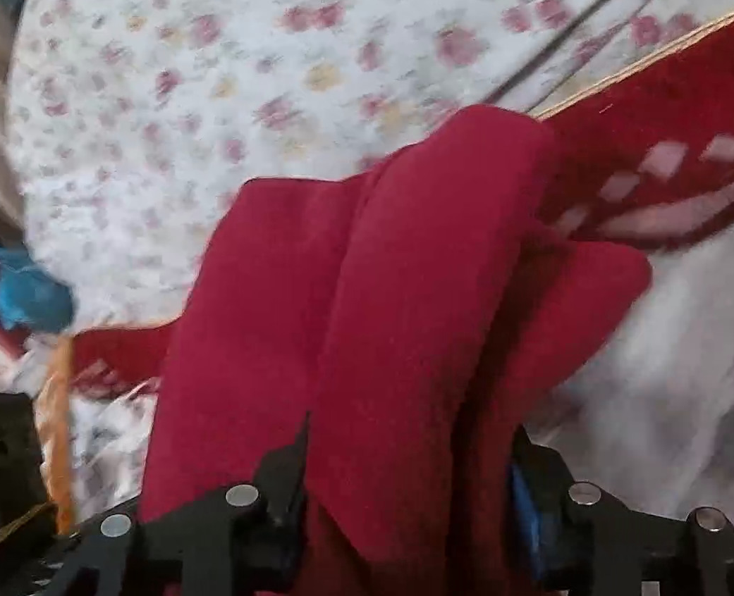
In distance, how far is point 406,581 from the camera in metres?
0.083

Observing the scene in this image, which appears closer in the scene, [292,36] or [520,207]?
[520,207]

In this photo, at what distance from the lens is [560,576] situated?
0.066m

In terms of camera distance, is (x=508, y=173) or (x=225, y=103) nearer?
(x=508, y=173)

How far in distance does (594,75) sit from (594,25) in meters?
0.033

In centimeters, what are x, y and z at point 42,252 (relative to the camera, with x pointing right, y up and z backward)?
(-71.7, 10.0, -75.9)

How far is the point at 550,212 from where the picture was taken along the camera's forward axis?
0.666 ft

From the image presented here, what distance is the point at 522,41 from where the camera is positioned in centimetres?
21.6

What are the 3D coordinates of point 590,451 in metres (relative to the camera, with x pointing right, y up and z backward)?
(0.075, -0.053, -0.127)

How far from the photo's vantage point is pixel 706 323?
11.7cm

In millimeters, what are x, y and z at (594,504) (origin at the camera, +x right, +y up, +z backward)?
(46, -42, -72)

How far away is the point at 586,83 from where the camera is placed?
0.718 ft

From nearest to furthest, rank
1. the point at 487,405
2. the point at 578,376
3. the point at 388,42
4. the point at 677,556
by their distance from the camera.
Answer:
the point at 677,556
the point at 487,405
the point at 578,376
the point at 388,42

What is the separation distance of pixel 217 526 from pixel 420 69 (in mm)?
274

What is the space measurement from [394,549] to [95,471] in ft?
2.151

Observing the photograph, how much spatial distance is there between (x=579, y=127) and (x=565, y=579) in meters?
0.234

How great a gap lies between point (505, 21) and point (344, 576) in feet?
0.909

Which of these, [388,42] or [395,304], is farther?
[388,42]

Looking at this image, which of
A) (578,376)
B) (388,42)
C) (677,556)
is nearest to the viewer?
(677,556)

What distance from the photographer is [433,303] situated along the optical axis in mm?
101

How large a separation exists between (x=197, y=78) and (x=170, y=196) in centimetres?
14.9

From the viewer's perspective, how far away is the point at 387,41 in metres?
0.255

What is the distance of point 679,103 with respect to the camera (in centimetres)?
16.8
